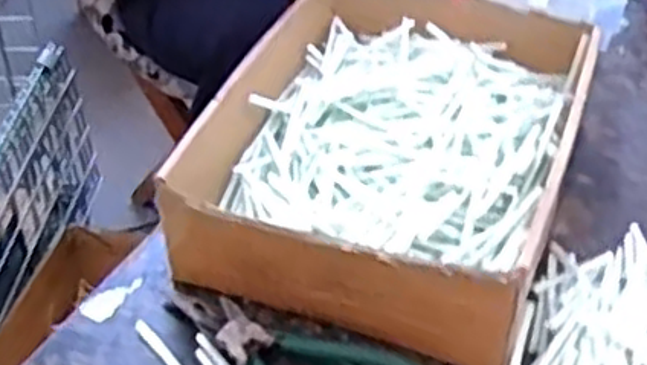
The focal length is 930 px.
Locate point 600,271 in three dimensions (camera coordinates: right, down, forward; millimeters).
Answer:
(184, 59, 638)

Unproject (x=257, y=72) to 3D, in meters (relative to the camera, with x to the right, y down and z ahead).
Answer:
(-0.051, -0.084, 0.704)

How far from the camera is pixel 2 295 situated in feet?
3.56

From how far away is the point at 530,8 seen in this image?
757 mm

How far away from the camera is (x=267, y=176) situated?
0.68 m

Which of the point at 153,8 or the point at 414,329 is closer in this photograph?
the point at 414,329

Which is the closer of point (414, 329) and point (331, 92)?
point (414, 329)

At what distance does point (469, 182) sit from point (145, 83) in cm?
73.0

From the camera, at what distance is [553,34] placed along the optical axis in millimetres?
777

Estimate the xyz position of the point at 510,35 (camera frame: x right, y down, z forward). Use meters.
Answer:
(0.157, -0.124, 0.788)

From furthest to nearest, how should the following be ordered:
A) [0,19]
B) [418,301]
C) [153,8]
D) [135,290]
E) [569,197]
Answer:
[0,19] → [153,8] → [569,197] → [135,290] → [418,301]

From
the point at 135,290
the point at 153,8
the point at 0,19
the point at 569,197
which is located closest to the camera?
the point at 135,290

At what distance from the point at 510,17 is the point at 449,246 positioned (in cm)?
24.5

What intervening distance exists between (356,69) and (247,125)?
0.381 feet

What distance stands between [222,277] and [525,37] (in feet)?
1.12

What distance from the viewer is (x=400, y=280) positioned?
1.824ft

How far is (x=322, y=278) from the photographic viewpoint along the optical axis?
0.58 meters

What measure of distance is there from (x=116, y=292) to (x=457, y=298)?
0.24m

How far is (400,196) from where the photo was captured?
67.0 cm

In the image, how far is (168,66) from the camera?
3.950 ft

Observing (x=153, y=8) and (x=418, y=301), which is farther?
(x=153, y=8)

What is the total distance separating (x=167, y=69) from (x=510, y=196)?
671mm

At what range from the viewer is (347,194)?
672 mm
